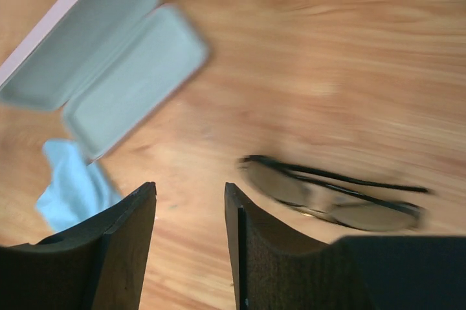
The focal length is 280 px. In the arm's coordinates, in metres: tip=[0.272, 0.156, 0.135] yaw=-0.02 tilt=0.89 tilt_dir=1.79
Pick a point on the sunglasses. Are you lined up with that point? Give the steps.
Sunglasses: pixel (375, 217)
Going straight down, the gripper lands at: (228, 173)
Offset right in the image ≈ 0.123 m
Offset up in the image ≈ -0.034 m
Image right, in the arm's axes = (cos(yaw), sin(yaw)) = (cos(-0.02), sin(-0.02)) = (1.000, -0.020)
Image up, in the arm's axes = (-sin(yaw), cos(yaw)) = (0.020, 1.000)
Move = offset right × image right + offset up × image up = 0.123 × (1.000, -0.020) + (-0.034) × (0.020, 1.000) = (0.122, -0.036) m
Target = tip + move = (0.272, 0.156) + (0.122, -0.036) = (0.394, 0.120) m
Length of the move = √(0.122² + (-0.036)²) = 0.127 m
Lined up (within 0.02 m)? 0.127 ≥ 0.02, so no
